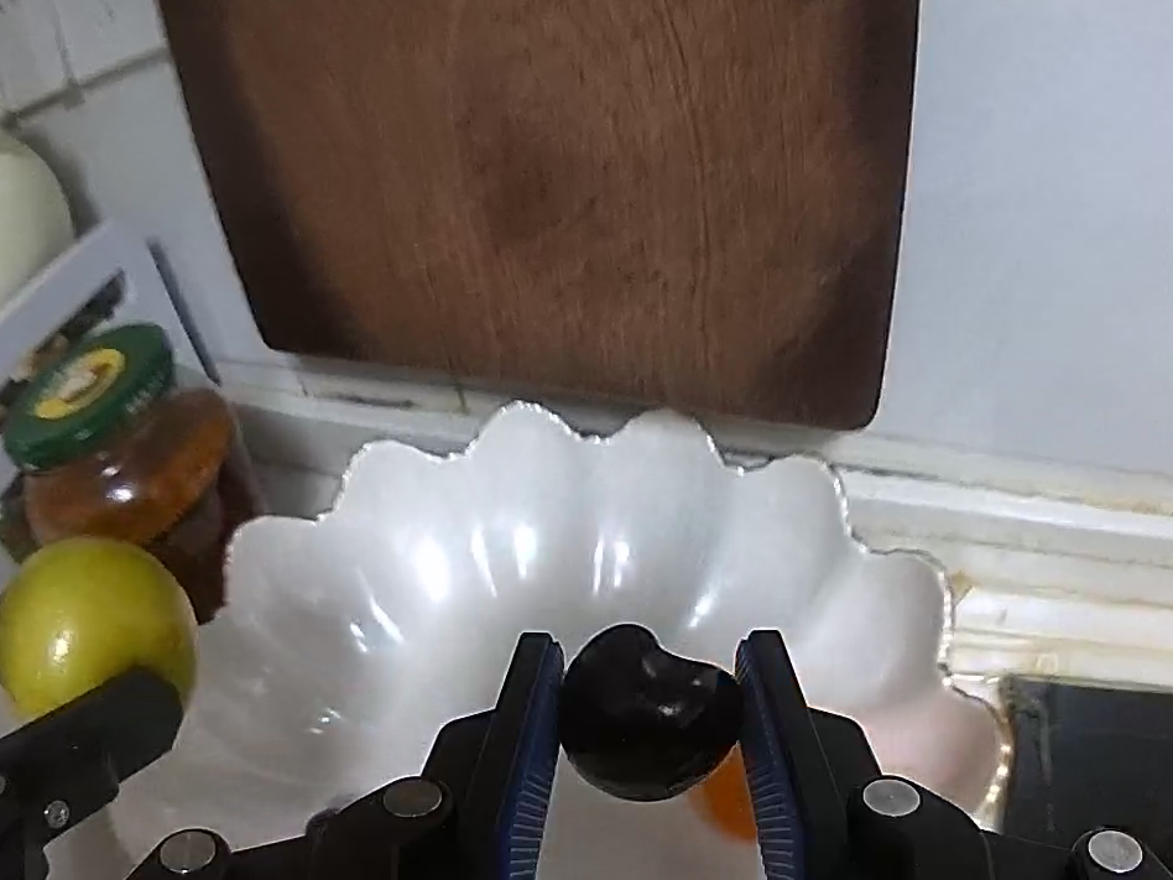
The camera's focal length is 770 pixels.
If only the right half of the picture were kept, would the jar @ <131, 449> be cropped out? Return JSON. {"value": "yes"}
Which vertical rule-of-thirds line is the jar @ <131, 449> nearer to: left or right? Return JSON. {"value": "left"}
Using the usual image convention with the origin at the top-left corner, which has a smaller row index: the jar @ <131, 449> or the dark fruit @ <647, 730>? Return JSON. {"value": "the jar"}
